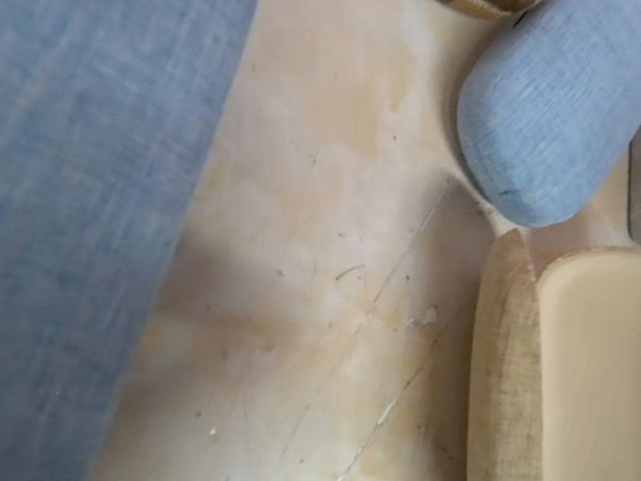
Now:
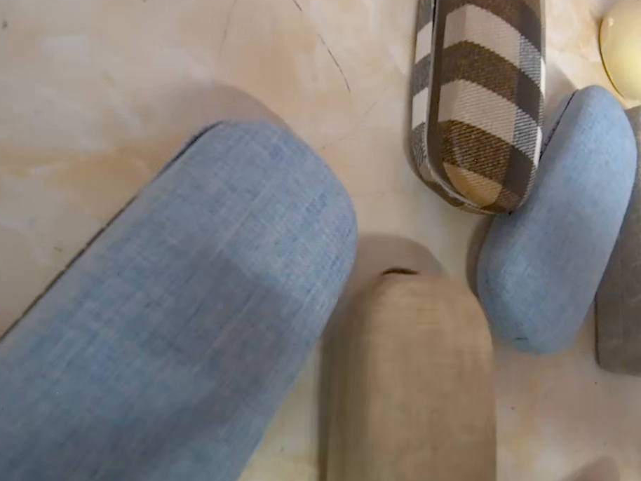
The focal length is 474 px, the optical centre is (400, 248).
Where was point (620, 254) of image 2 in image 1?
out of view
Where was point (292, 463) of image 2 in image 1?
[223, 327]
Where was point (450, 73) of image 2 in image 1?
out of view
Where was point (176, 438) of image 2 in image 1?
out of view
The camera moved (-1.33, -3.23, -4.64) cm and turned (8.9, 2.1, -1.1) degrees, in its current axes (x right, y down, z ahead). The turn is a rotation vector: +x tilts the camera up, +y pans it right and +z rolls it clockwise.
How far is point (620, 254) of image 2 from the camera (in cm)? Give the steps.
In image 1: out of view, so can't triangulate
Depth by eye ≈ 29.1 cm
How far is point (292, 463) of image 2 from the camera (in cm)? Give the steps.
In image 1: (223, 327)
Lens distortion: small, but non-square pixels can throw off triangulation
Depth by eye ≈ 16.2 cm
